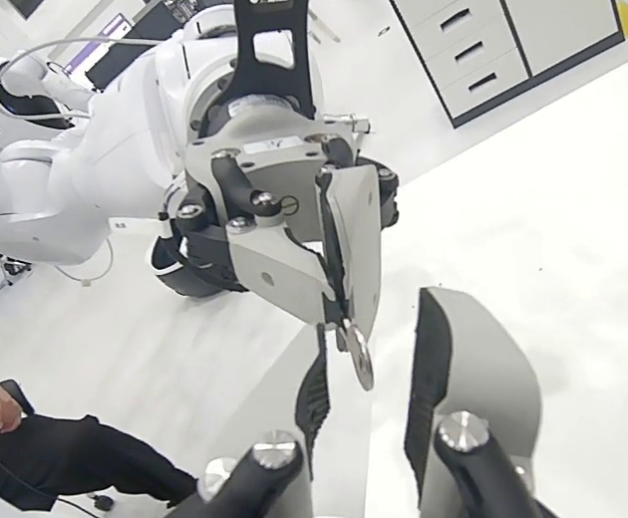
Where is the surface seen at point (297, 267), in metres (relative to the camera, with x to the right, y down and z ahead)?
(-0.003, 0.002, 0.147)

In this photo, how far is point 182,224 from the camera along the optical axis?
190 mm

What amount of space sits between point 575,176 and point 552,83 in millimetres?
1785

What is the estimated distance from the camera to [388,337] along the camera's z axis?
0.417m

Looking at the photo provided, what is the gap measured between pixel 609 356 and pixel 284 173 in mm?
224

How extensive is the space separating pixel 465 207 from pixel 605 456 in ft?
0.974

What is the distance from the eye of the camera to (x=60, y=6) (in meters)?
6.064

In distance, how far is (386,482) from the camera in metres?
0.308

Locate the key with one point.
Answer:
(359, 357)

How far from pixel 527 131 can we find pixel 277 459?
0.512 metres

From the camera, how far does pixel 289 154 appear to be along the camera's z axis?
20.1cm

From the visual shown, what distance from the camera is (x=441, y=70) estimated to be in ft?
6.557

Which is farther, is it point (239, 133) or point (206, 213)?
point (239, 133)

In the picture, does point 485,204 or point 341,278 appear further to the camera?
point 485,204

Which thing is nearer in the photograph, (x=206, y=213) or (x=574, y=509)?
(x=206, y=213)

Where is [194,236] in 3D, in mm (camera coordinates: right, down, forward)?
(-44, -9, 191)

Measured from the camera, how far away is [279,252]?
0.156 meters

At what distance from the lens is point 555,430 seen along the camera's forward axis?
25.8 centimetres
